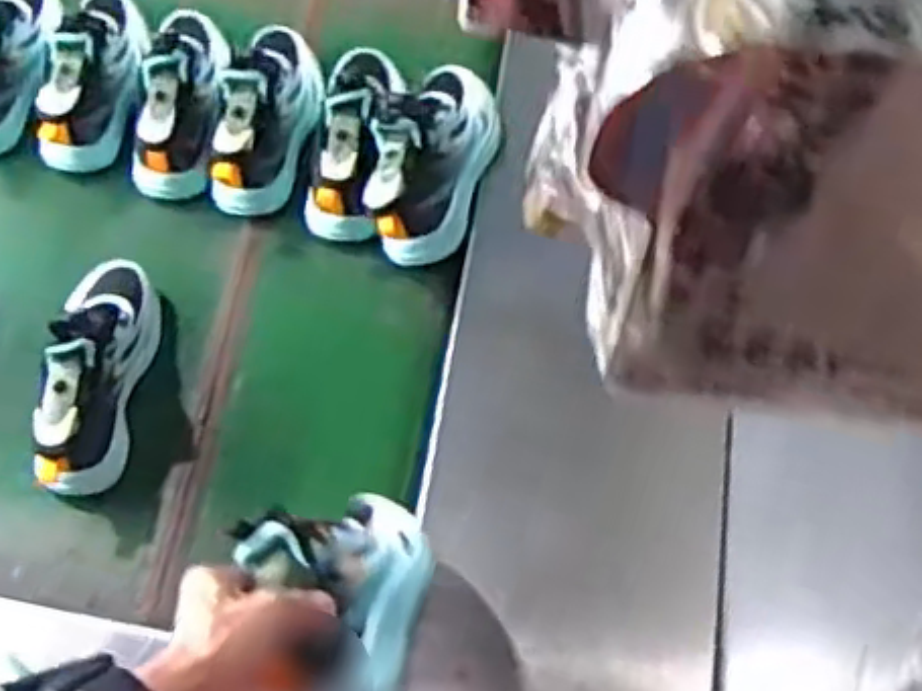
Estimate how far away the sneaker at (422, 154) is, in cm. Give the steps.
Opposite edges: (467, 67), (395, 265)
True size across the line of sight: about 19.4 cm
Size in pixels = sqrt((467 - 395)^2 + (265 - 67)^2) = 211 px
Focal length: about 1130 px
Distance = focal length * true size / size in pixels = 1130 * 19.4 / 211 = 103.9 cm
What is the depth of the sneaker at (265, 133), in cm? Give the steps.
Opposite edges: (277, 24), (256, 219)
True size across the line of sight: about 18.5 cm
Size in pixels = sqrt((277 - 256)^2 + (219 - 24)^2) = 196 px
Distance = focal length * true size / size in pixels = 1130 * 18.5 / 196 = 106.7 cm
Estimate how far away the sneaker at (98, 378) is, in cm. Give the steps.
Opposite edges: (125, 259), (58, 496)
True size across the line of sight: about 20.6 cm
Size in pixels = sqrt((125 - 58)^2 + (496 - 259)^2) = 246 px
Distance = focal length * true size / size in pixels = 1130 * 20.6 / 246 = 94.6 cm
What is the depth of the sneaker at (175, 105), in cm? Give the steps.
Opposite edges: (193, 9), (161, 201)
True size across the line of sight: about 18.4 cm
Size in pixels = sqrt((193 - 161)^2 + (201 - 9)^2) = 195 px
Distance = focal length * true size / size in pixels = 1130 * 18.4 / 195 = 106.6 cm
